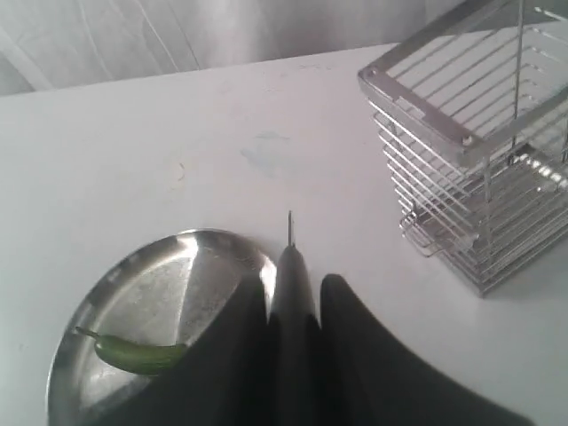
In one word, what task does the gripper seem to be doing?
Sorting
Which object lies further away from the lens, the holder near 470,151 or point 63,154?
point 63,154
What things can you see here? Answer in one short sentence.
A round metal plate, a green chili pepper, a wire rack, dark gripper fingers and a pale table with grey fabric behind it.
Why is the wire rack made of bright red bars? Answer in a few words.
It isn't red; it's silver-grey.
